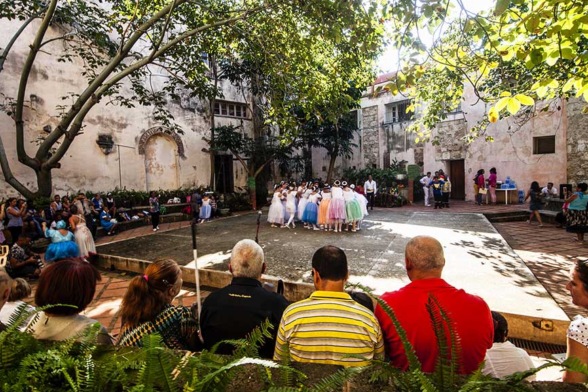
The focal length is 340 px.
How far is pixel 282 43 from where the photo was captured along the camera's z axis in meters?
7.53

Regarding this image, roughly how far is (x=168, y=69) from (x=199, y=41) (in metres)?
1.22

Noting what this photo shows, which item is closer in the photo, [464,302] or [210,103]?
[464,302]

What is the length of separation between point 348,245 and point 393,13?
5144mm

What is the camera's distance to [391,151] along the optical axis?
21057mm

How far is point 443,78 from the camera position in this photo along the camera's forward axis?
326 inches

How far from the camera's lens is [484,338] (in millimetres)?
1846

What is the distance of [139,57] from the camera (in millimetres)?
10163

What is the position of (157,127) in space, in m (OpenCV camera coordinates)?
(-6.06, -3.04, 14.77)

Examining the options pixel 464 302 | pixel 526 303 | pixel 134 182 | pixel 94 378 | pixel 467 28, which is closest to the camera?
pixel 94 378

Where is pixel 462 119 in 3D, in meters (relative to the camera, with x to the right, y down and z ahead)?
(8.62, -3.94, 17.85)

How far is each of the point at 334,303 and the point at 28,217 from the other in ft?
32.1

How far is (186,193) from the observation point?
604 inches

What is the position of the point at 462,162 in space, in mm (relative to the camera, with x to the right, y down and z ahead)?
(8820, -1786, 18317)

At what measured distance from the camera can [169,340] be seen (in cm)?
218

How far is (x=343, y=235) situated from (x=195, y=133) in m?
10.2

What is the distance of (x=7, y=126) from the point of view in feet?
36.2

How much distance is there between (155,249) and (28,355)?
7.09 meters

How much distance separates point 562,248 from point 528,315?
4.51 meters

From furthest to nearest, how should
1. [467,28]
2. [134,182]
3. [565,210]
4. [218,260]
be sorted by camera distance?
[134,182], [565,210], [218,260], [467,28]

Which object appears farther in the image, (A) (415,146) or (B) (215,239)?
(A) (415,146)

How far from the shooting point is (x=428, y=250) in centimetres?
209

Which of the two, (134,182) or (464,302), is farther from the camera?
(134,182)
